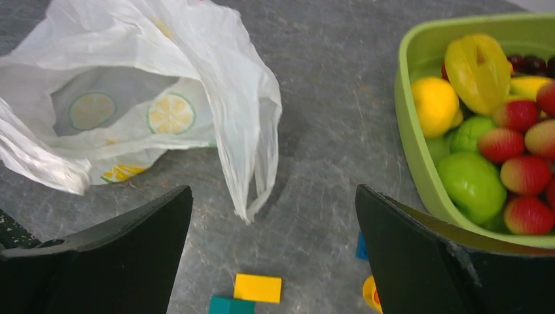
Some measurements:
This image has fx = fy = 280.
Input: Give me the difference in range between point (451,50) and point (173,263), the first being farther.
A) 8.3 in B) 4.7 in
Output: A
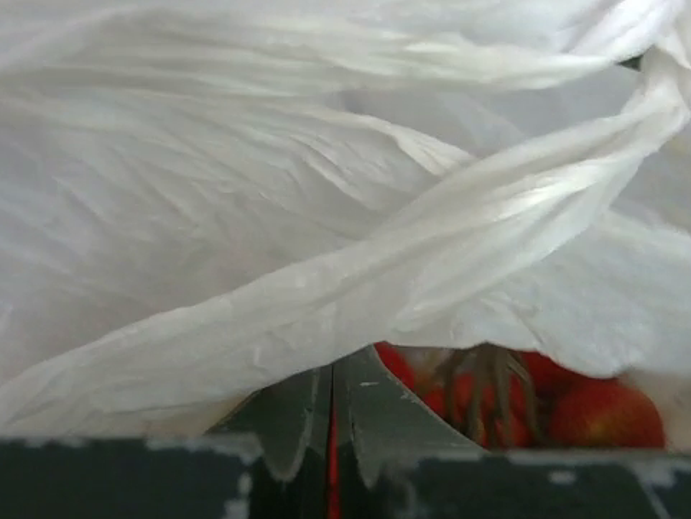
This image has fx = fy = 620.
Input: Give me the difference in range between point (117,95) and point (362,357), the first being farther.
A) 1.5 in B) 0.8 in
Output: A
